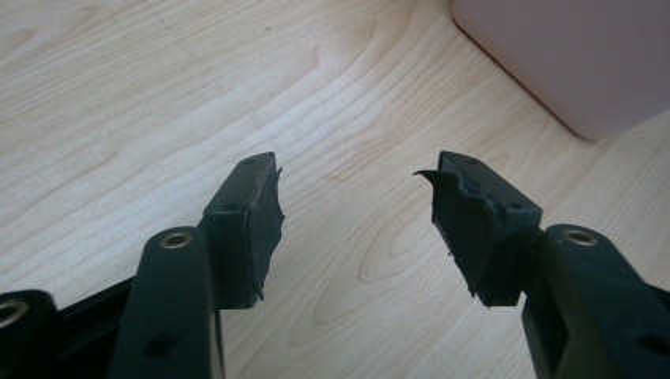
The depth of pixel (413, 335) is 16.7 centimeters.
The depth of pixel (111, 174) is 16.9 centimeters.
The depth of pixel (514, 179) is 20.9 centimeters.
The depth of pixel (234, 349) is 15.2 centimeters.
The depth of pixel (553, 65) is 21.1 centimeters.
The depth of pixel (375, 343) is 16.3 centimeters.
